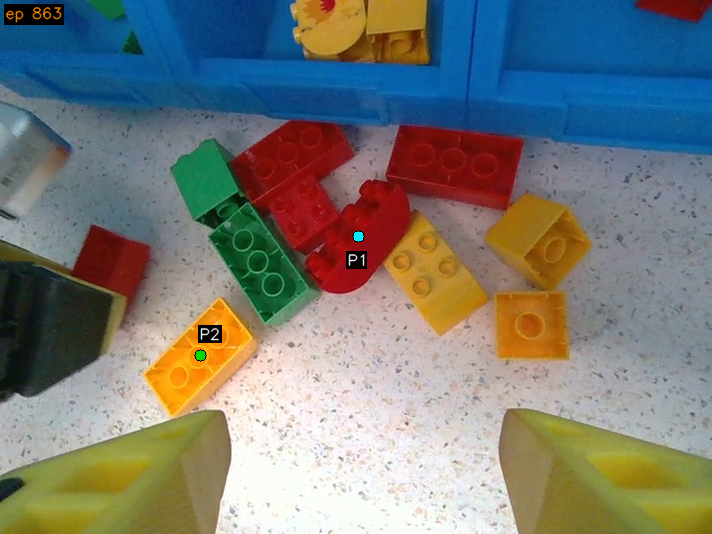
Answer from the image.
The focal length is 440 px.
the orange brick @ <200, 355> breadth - 35 mm
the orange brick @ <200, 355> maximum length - 63 mm
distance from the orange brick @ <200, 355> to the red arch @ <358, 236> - 113 mm
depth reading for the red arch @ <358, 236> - 212 mm
